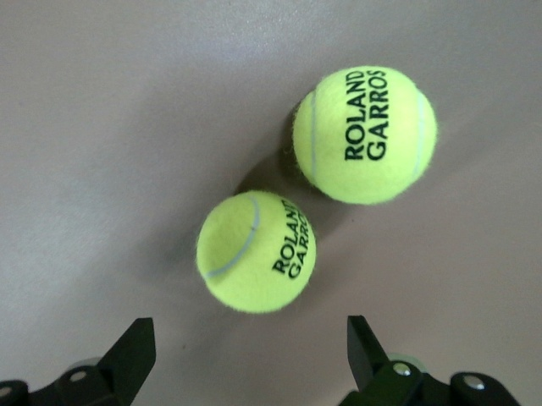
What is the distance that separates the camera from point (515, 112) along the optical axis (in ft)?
0.654

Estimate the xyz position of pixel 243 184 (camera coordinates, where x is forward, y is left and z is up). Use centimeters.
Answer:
(21.2, 1.9, 1.3)

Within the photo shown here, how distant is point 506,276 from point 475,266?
0.092 feet

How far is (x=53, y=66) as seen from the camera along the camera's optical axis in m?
0.181

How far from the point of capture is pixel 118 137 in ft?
0.646

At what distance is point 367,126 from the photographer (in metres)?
0.141

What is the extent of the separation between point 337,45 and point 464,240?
16.1cm

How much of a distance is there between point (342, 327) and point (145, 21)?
246 mm

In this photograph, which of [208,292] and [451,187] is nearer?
[451,187]

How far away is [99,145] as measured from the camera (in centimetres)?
19.8

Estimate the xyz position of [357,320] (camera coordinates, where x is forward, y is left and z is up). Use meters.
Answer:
(0.142, -0.037, -0.050)

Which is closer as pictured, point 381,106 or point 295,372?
point 381,106

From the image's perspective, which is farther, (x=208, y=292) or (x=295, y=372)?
(x=295, y=372)

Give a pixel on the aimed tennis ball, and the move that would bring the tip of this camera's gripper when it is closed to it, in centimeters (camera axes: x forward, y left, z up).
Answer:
[256, 250], offset (-0.1, -0.3, 3.7)

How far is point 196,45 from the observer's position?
0.590ft

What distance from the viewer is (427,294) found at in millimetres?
248

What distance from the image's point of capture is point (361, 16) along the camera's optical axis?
17.8cm

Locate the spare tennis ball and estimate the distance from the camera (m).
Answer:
(366, 134), 0.141 m

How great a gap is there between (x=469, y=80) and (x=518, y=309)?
18.6 cm
